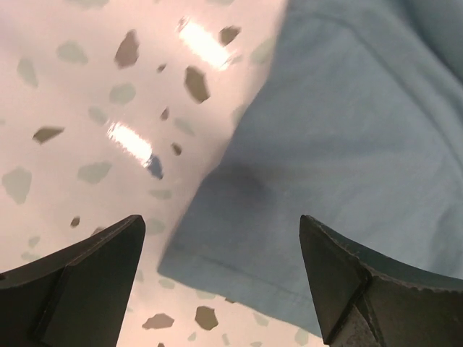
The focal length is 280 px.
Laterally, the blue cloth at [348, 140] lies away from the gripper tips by 0.08 m right.
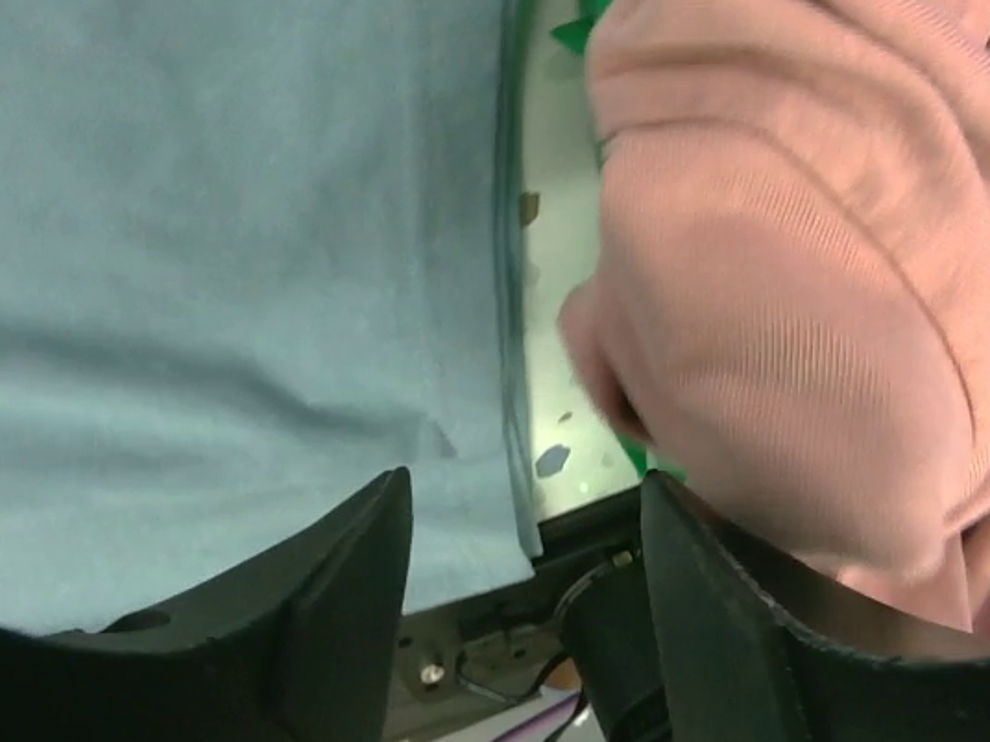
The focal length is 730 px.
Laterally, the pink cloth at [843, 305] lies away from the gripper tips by 0.04 m right.
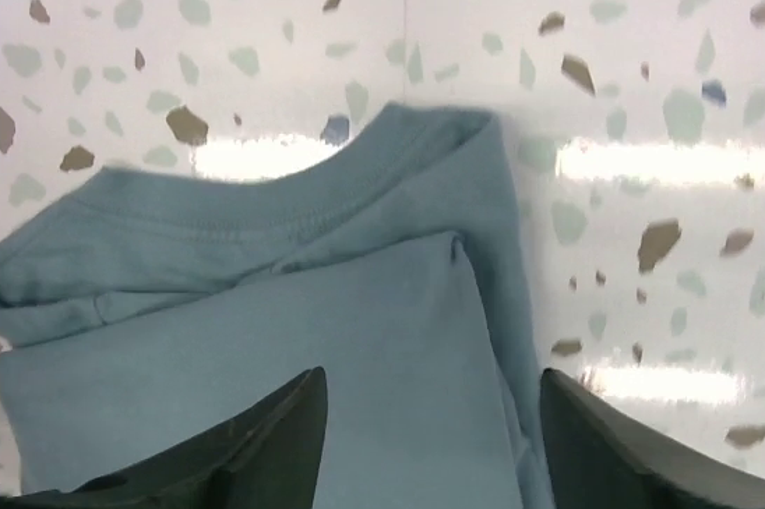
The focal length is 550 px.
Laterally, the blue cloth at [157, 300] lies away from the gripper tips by 0.14 m left.
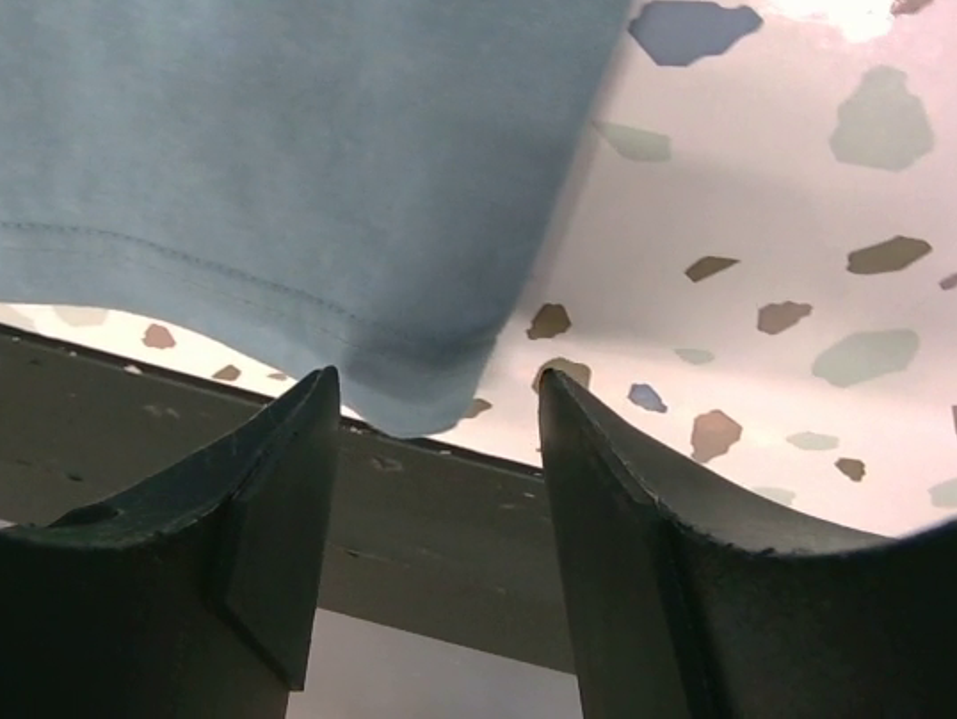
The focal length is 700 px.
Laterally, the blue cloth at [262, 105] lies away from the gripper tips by 0.03 m left.
